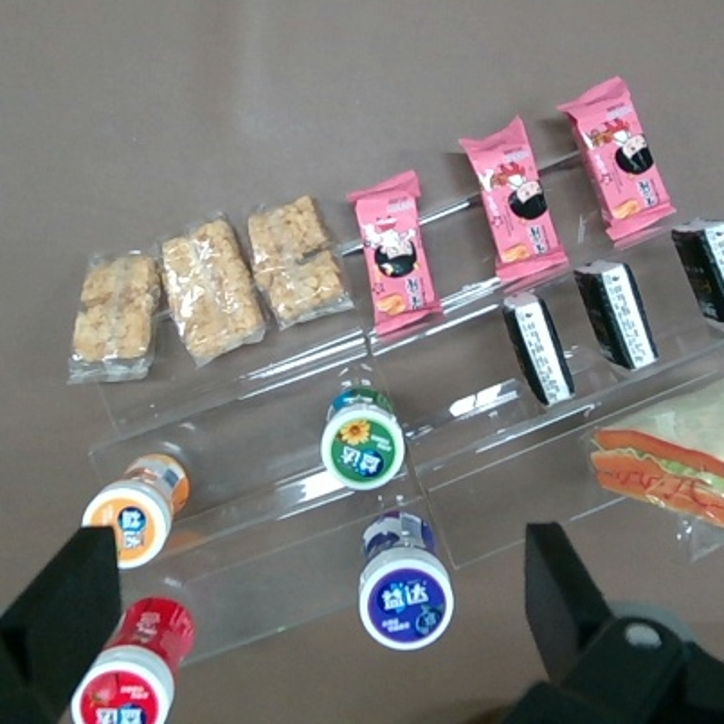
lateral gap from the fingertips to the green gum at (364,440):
0.3 cm right
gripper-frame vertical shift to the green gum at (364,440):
8.3 cm down
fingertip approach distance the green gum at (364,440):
29.7 cm
